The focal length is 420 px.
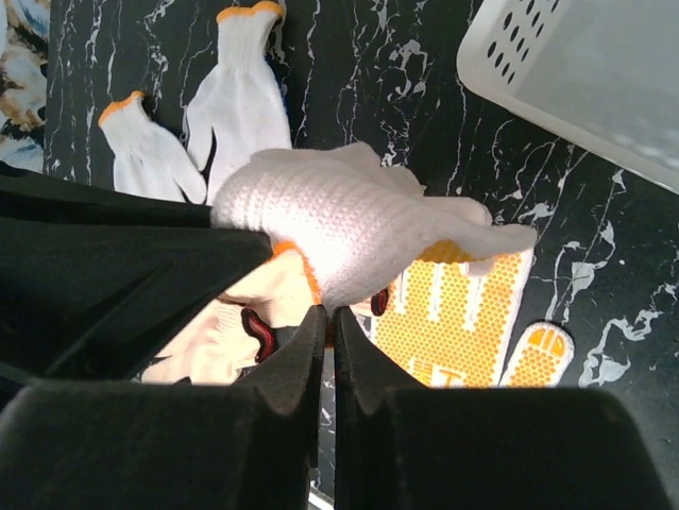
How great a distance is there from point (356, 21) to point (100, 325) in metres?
0.303

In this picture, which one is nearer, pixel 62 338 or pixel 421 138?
pixel 62 338

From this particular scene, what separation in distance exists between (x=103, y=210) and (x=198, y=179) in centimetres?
30.7

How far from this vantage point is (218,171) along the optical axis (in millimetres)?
408

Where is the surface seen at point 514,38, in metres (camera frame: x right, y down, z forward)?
(0.096, -0.119, 0.228)

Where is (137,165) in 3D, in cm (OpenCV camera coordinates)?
(-22.7, -10.1, 46.6)

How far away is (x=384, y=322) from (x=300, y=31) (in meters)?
0.258

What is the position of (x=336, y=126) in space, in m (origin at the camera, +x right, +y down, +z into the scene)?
(-0.003, -0.106, 0.347)

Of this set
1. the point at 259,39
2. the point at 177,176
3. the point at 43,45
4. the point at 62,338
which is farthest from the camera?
the point at 43,45

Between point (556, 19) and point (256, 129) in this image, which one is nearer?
point (556, 19)

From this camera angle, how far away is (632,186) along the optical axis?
0.815 ft

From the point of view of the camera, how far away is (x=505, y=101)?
8.15 inches

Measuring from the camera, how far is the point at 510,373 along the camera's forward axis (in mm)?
288

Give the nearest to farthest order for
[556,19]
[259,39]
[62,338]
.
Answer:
[62,338] → [556,19] → [259,39]

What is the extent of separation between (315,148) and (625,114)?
8.75 inches

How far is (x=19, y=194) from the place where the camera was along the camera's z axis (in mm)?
118

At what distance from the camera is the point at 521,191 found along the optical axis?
27.9cm

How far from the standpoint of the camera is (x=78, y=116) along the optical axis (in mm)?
538

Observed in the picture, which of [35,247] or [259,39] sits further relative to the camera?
[259,39]

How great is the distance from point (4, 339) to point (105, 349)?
32mm

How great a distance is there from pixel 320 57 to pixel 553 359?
0.962ft

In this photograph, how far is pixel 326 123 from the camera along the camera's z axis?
0.352 m

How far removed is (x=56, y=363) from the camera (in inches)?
4.94
